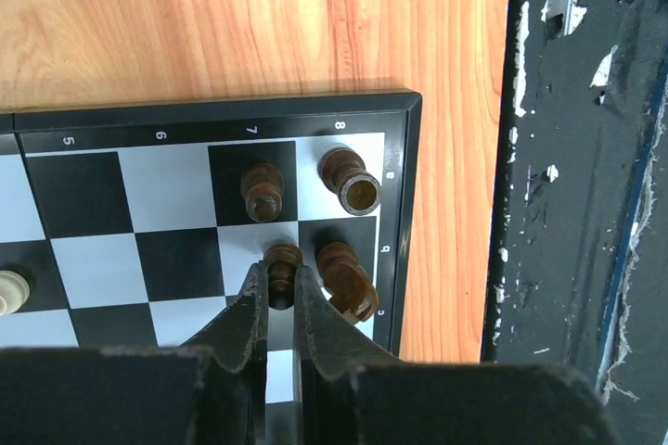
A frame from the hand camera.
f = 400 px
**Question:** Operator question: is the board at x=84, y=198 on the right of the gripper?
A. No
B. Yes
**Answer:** A. No

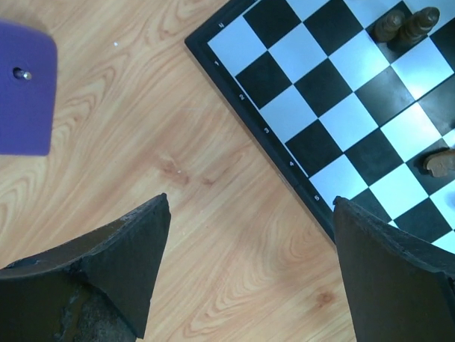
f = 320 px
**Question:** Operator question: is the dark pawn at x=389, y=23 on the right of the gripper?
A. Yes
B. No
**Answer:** A. Yes

